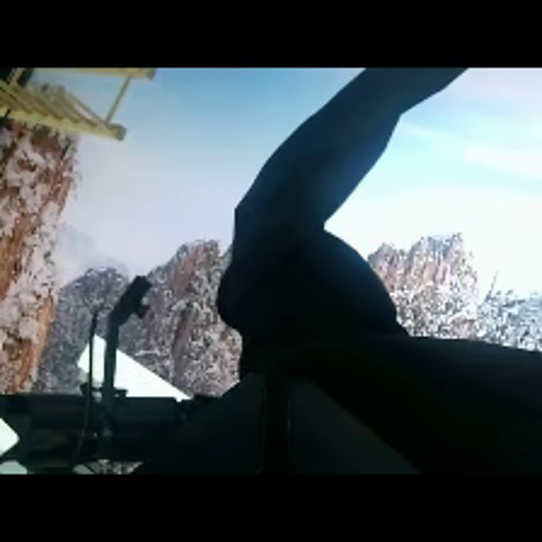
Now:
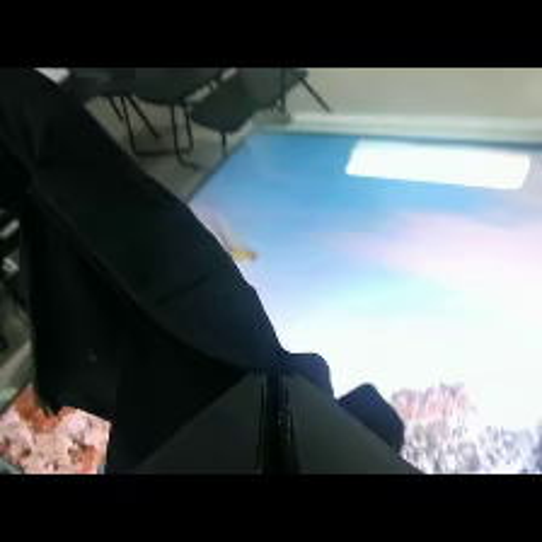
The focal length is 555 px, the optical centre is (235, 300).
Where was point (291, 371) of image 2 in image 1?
on the gripper
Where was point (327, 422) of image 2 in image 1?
on the gripper
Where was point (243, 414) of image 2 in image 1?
on the gripper
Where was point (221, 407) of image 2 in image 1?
on the gripper
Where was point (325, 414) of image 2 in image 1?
on the gripper
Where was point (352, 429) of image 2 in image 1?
on the gripper
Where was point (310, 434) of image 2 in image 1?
on the gripper
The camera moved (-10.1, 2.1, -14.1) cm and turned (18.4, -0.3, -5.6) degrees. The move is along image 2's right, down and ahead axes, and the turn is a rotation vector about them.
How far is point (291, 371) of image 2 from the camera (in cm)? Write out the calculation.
Same point in image 1: it moves with the camera, so can't triangulate
Depth by eye ≈ 15.6 cm
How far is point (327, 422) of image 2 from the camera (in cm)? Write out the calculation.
Same point in image 1: it moves with the camera, so can't triangulate
Depth by eye ≈ 12.1 cm
